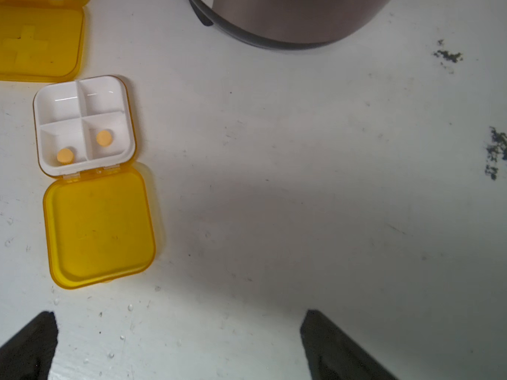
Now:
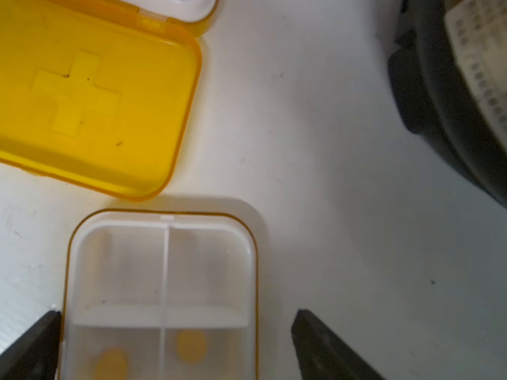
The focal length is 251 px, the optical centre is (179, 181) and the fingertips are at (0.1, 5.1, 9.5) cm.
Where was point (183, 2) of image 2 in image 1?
out of view
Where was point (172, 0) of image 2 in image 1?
out of view
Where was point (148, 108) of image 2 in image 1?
[62, 42]
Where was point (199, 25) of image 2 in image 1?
out of view
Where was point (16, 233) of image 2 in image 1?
[7, 114]
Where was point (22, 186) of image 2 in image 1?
[6, 92]
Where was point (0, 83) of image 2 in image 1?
out of view
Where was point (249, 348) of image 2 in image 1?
[127, 120]
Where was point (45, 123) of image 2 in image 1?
[11, 61]
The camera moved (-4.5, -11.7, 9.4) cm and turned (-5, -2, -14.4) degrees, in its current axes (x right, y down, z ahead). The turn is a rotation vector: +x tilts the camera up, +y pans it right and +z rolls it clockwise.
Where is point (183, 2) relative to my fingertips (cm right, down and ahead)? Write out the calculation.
Match in image 1: out of view, so can't triangulate
Estimated depth: about 10.1 cm
Right of the camera: about 0.2 cm
Down from the camera: about -6.7 cm
From the fingertips = (right, down, depth) - fingertips = (0.2, -6.7, 10.1) - (0.1, 5.1, 9.5) = (0.1, -11.8, 0.6) cm
Between the fingers? no
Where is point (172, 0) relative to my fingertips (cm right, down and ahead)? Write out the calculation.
Match in image 1: out of view, so can't triangulate
Estimated depth: about 10.1 cm
Right of the camera: about -0.3 cm
Down from the camera: about -6.8 cm
From the fingertips = (right, down, depth) - fingertips = (-0.3, -6.8, 10.1) - (0.1, 5.1, 9.5) = (-0.4, -11.9, 0.6) cm
Between the fingers? no
